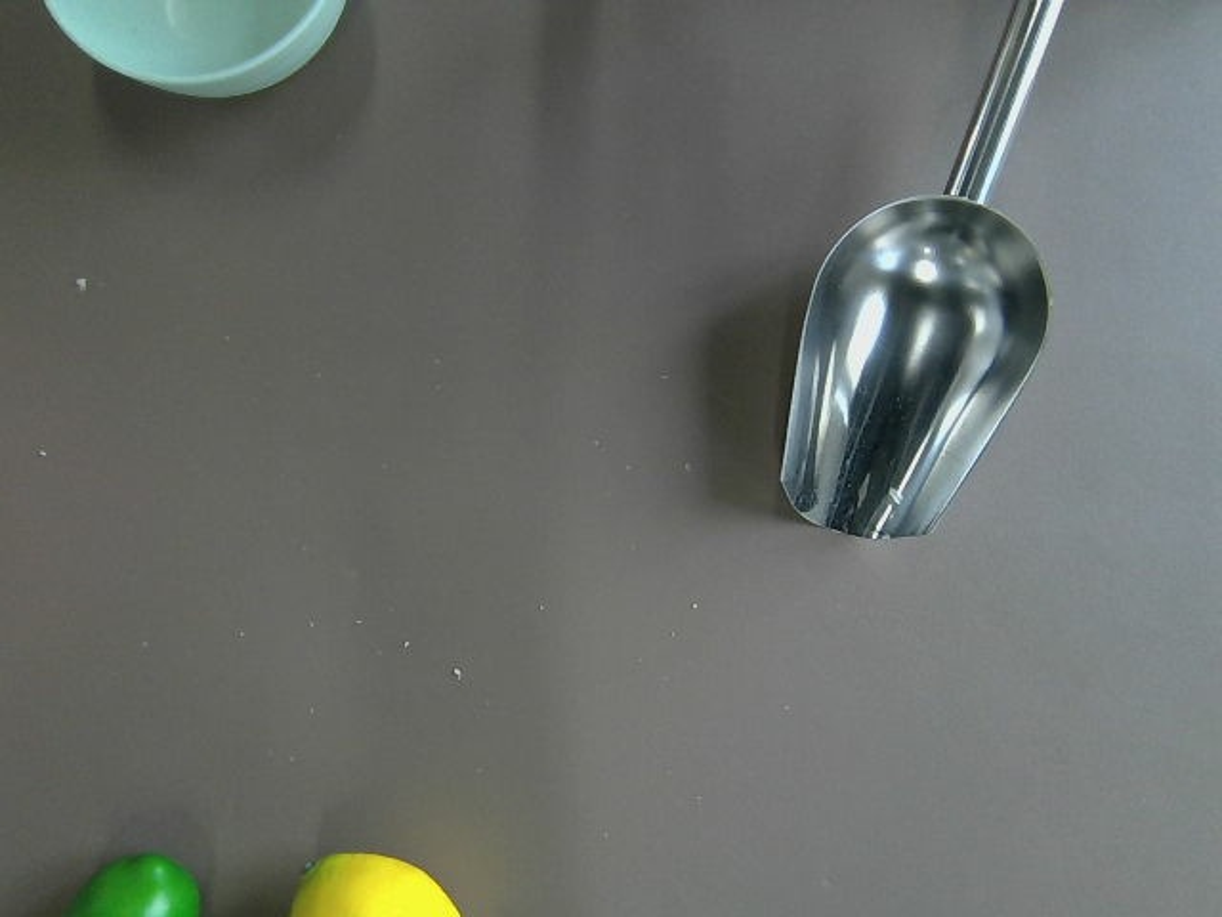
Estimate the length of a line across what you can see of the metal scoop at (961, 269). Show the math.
Physical size ≈ 8.5 cm
Opposite edges: (841, 237), (1048, 292)
Size in pixels = sqrt((1048 - 841)^2 + (292 - 237)^2) = 214 px
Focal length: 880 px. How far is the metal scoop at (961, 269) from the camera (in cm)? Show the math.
Distance = focal length * physical size / size in pixels = 880 * 8.5 / 214 = 35.0 cm
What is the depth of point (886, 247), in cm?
36.8
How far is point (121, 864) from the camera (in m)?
0.380
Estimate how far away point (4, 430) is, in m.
0.416
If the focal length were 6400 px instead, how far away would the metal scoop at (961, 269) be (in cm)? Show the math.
Distance = focal length * physical size / size in pixels = 6400 * 8.5 / 214 = 254.2 cm
